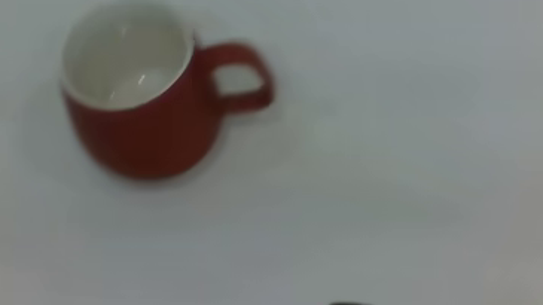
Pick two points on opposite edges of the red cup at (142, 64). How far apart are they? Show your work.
Physical span ≈ 10.2 cm
Edges: (97, 8), (209, 147)
Span in pixels = √((209 − 97)² + (147 − 8)²) = 179 px
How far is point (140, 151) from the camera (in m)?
0.487
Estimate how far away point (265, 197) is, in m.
0.499
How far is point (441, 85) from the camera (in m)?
0.514
